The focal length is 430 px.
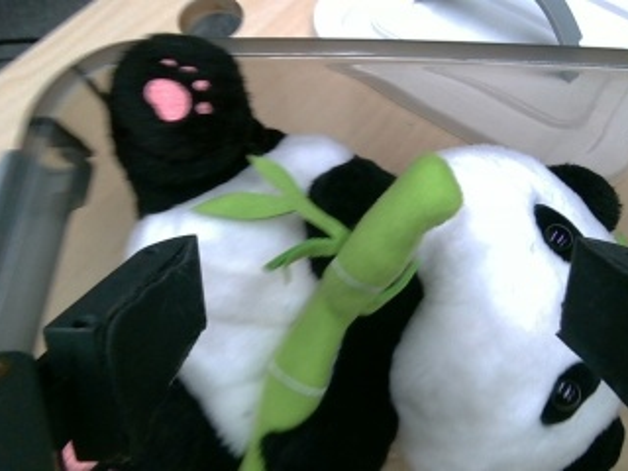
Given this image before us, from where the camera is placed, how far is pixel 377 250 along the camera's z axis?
0.376 ft

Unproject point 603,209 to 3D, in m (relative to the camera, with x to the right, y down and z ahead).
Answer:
(0.122, -0.011, 0.169)

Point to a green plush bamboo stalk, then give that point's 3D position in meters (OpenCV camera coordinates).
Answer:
[362, 265], at (0.014, 0.008, 0.118)

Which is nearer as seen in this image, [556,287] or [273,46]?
[556,287]

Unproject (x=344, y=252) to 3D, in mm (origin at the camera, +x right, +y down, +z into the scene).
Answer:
(9, 5, 123)

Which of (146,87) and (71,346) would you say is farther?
(146,87)

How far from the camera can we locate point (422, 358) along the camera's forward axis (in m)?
0.138

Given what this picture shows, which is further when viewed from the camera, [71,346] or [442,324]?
[442,324]

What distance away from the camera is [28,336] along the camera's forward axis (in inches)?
5.41

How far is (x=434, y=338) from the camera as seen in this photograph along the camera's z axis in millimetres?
136

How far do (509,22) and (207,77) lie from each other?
27.6 cm

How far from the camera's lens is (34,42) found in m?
1.185

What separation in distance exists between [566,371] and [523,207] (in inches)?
2.17

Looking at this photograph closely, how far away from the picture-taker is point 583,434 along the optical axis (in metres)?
0.133

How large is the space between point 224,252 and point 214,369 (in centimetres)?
3.8

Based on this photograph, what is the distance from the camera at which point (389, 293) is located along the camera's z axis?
0.424ft

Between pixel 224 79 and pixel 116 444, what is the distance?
10.7 cm

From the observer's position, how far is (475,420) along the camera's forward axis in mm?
132
